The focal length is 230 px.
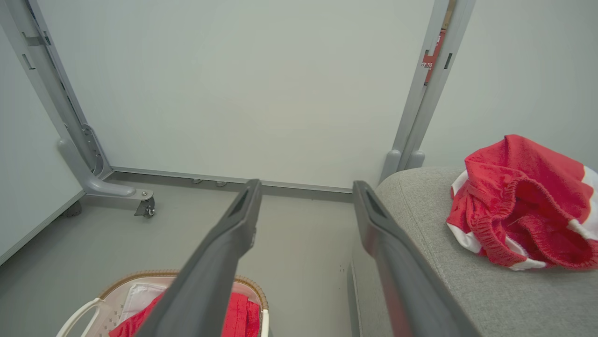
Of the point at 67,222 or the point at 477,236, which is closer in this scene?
the point at 477,236

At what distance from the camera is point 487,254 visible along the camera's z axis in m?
0.23

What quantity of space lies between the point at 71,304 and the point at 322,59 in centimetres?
84.0

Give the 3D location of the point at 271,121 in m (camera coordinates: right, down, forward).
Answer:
(-0.082, -0.185, 0.665)

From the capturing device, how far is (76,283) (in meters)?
0.55

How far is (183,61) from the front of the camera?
590 mm

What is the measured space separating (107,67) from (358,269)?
2.727 feet

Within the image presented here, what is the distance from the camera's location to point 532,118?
1.875ft

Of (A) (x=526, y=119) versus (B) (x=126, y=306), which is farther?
(A) (x=526, y=119)

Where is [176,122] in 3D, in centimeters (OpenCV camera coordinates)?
(-37.4, -19.2, 69.4)

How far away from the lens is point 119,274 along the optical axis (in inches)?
22.96

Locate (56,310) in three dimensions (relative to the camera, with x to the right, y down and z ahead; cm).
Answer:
(-56.9, 29.2, 49.8)

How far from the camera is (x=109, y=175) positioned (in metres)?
0.85

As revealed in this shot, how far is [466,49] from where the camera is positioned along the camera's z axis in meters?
0.51

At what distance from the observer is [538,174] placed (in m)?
0.25

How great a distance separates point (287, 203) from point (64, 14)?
80.4 centimetres

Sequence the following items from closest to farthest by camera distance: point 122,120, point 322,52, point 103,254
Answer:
point 322,52
point 103,254
point 122,120

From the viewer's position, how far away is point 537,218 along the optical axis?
0.23m

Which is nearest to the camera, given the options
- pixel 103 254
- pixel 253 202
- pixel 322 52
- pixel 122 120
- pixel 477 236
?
pixel 253 202

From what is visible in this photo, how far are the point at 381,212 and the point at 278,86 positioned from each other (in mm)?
591

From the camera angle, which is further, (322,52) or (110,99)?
(110,99)

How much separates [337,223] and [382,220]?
691mm

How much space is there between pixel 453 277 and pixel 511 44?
57.3cm
